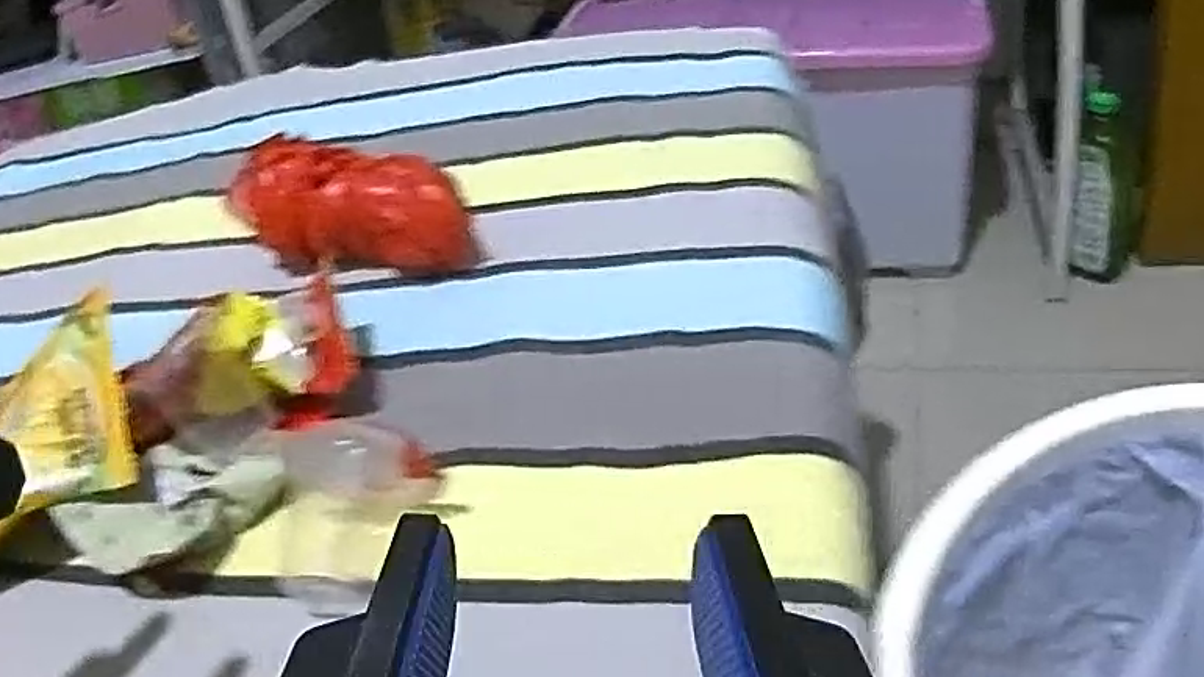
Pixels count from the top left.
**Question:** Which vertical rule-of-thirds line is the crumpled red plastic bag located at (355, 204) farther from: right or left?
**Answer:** right

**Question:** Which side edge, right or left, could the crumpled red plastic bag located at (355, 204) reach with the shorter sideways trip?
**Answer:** left

